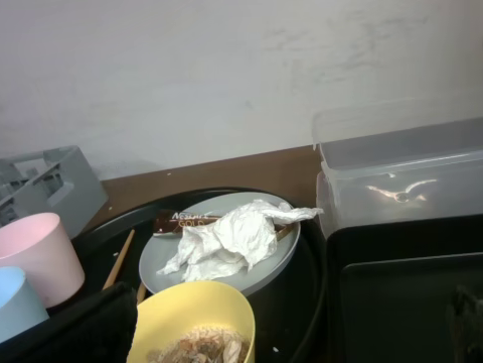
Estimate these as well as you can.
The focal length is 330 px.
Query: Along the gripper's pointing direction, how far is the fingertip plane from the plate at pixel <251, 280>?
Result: 18.8 cm
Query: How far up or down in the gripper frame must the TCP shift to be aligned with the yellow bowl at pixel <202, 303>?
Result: down: 14.1 cm
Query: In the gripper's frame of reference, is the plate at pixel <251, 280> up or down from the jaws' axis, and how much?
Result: down: 15.9 cm
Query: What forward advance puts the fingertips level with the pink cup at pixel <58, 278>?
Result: 19.4 cm
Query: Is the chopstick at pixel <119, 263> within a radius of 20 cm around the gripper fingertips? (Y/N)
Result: N
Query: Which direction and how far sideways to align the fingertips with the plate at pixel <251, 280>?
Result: left: 4.1 cm
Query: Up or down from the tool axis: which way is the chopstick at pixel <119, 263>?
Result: down
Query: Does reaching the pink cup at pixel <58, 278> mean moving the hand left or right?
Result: left
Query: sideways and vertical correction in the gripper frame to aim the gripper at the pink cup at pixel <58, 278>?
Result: left: 24.5 cm; down: 16.5 cm
